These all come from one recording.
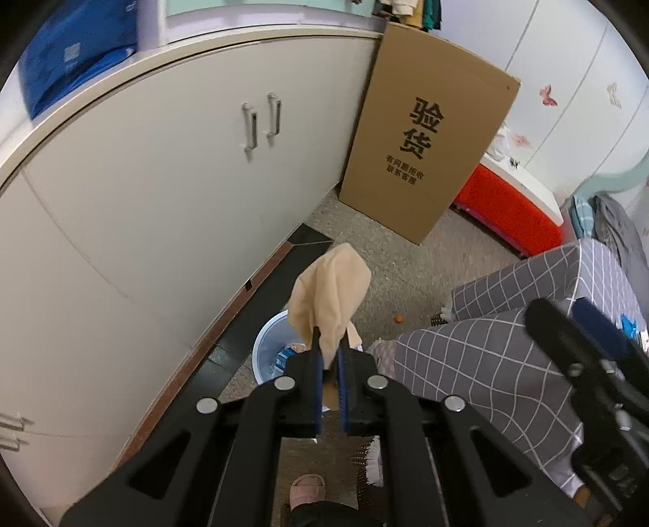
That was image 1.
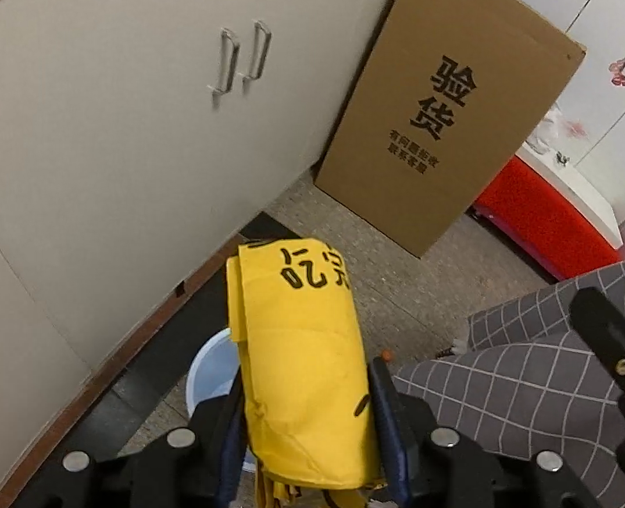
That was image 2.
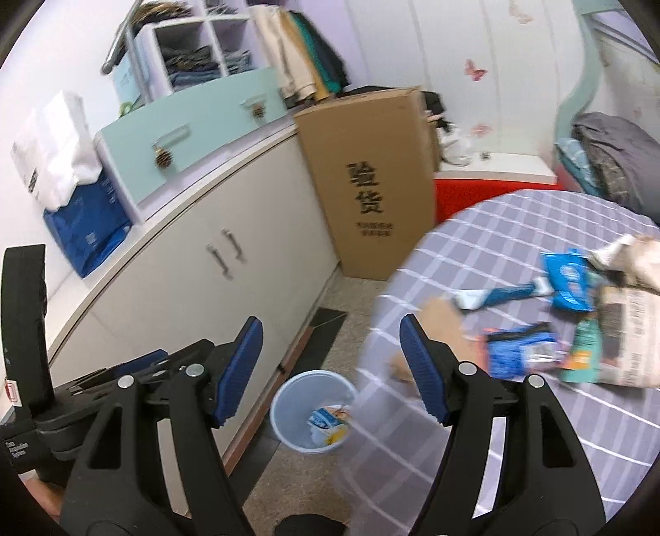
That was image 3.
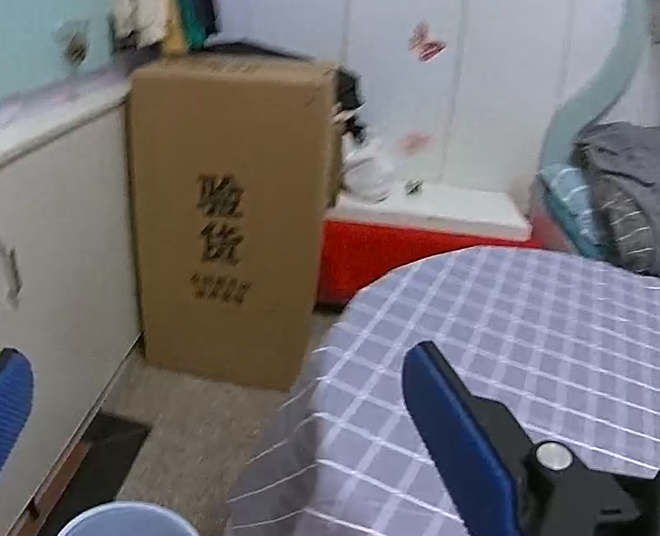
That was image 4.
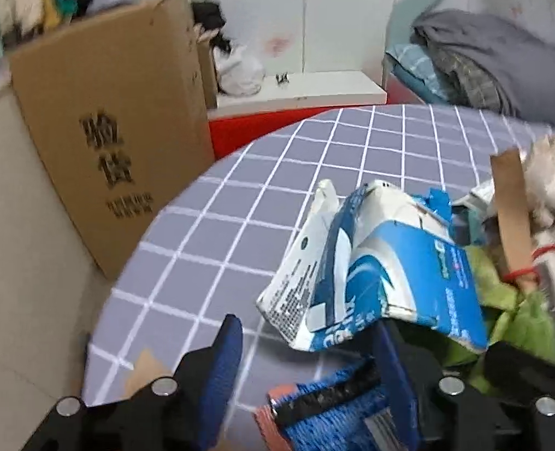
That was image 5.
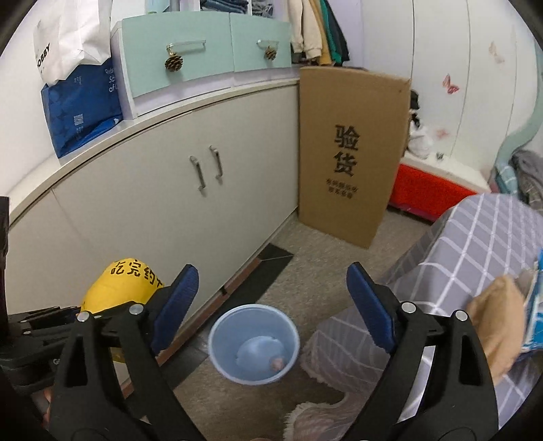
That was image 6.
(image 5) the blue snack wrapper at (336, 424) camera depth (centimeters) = 11
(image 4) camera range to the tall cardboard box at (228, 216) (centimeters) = 113
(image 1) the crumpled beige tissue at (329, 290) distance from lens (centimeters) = 11
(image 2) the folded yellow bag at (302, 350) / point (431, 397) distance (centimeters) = 35
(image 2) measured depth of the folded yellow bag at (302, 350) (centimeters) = 10
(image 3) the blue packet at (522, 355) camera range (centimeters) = 14
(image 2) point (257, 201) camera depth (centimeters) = 92
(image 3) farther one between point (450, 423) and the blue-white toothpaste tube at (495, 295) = blue-white toothpaste tube at (495, 295)
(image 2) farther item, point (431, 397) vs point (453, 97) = point (453, 97)
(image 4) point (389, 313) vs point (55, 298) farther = point (55, 298)
